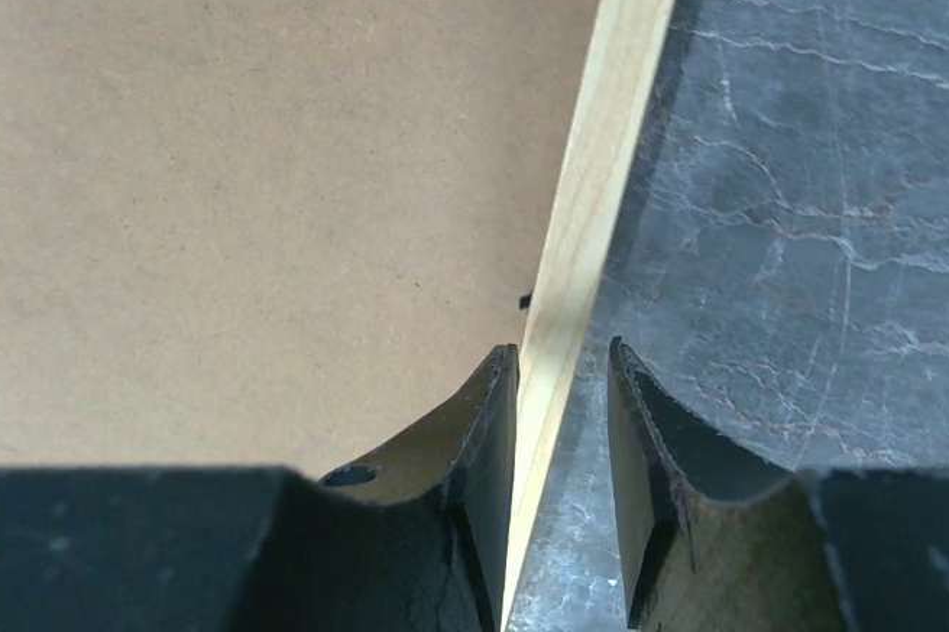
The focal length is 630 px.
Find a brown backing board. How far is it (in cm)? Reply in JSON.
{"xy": [264, 112], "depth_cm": 16.1}
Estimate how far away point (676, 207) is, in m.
0.159
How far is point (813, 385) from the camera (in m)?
0.169
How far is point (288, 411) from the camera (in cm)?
19.6
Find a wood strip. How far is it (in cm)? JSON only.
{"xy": [634, 67], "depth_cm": 13.9}
